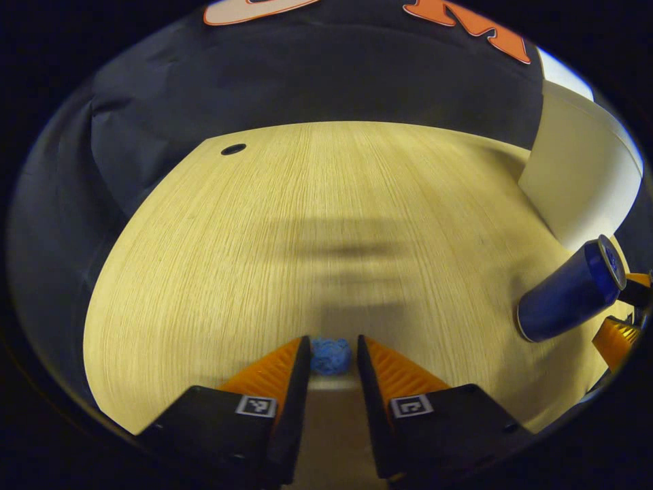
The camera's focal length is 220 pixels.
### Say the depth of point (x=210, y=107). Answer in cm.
37 cm.

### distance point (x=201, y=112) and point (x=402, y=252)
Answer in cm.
57 cm.

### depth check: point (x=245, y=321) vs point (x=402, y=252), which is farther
Point (x=402, y=252).

